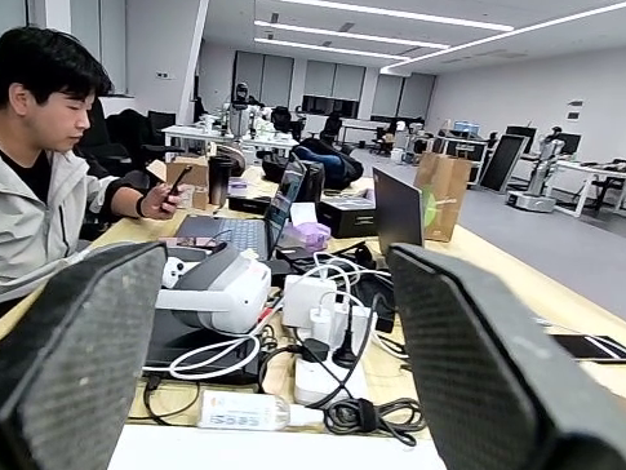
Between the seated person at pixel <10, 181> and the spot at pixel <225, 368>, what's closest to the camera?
The spot at pixel <225, 368>.
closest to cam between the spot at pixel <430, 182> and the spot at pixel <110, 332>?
The spot at pixel <110, 332>.
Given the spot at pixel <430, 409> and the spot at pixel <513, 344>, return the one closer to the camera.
The spot at pixel <513, 344>.
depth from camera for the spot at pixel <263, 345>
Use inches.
Approximately 22.4 inches.
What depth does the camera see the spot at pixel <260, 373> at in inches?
Approximately 19.8 inches.
